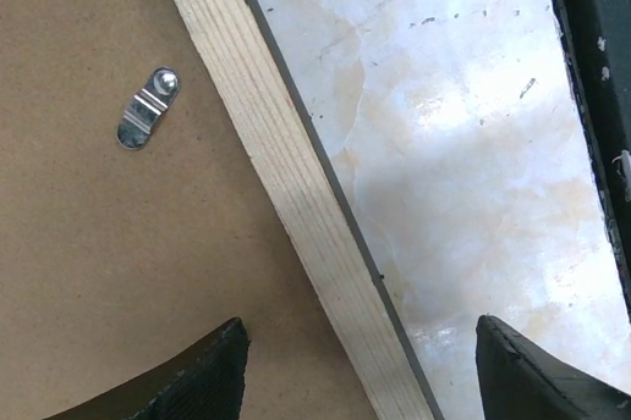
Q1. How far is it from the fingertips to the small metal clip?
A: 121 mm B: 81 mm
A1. B

